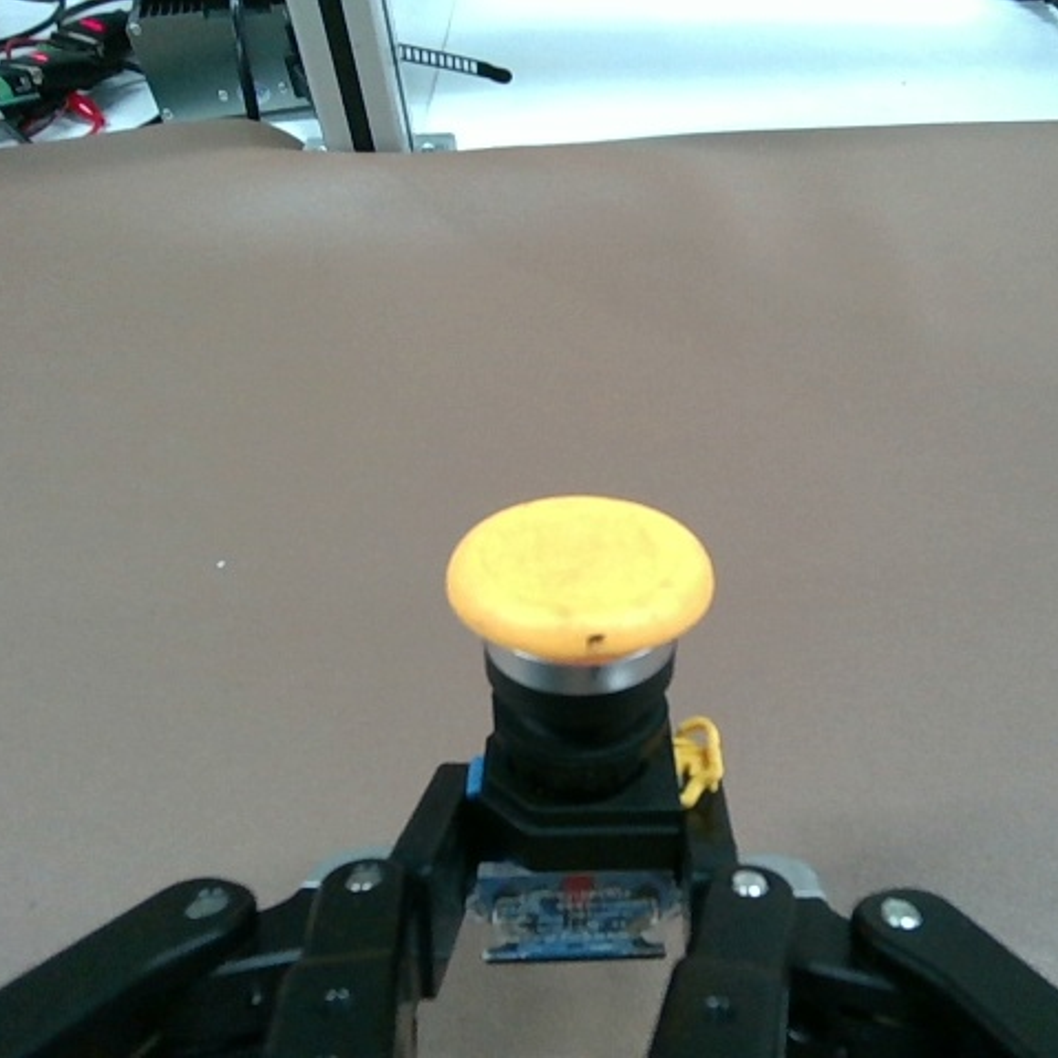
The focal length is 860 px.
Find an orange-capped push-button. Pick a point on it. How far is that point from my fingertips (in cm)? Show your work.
Where the fingertips would meet: at (578, 861), depth ~ 16.4 cm
Orange-capped push-button: at (577, 577), depth ~ 12.0 cm
Forward = object depth - fingertip depth = 12.0 - 16.4 = -4.4 cm
Right of the fingertips ~ 0.3 cm
Down from the fingertips ~ -5.7 cm
Total distance = sqrt(forward**2 + right**2 + down**2) = sqrt((-4.4)**2 + 0.3**2 + (-5.7)**2) = 7.2 cm
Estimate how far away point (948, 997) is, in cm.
9.6
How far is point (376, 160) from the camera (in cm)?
42.8
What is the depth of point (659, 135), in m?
0.44
